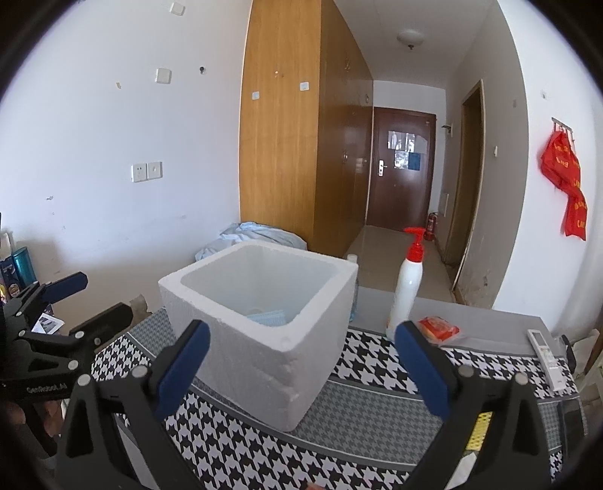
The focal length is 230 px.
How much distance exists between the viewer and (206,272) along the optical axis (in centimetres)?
27.3

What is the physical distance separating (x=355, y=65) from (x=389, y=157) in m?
1.769

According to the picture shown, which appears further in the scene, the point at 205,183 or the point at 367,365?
the point at 205,183

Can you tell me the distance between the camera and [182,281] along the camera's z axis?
0.237 metres

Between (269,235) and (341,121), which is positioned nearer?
(269,235)

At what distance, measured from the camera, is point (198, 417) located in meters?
0.223

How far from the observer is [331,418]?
0.239 metres

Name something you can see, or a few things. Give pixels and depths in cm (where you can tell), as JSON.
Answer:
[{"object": "white remote", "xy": [547, 356]}, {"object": "red packet", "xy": [439, 329], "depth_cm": 35.8}]

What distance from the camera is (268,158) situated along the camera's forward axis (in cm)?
143.9

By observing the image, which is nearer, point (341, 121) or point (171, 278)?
point (171, 278)

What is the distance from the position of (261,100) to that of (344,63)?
0.892 meters

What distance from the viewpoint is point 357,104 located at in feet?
6.736

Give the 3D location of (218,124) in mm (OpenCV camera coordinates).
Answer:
(-534, -843, 1237)

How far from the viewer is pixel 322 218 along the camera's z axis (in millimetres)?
1643

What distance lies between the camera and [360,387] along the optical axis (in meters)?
0.286

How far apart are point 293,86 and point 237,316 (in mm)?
1505

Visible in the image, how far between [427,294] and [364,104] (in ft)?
7.820

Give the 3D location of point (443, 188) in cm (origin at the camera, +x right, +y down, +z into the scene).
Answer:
(213.5, -102.6, 290.5)
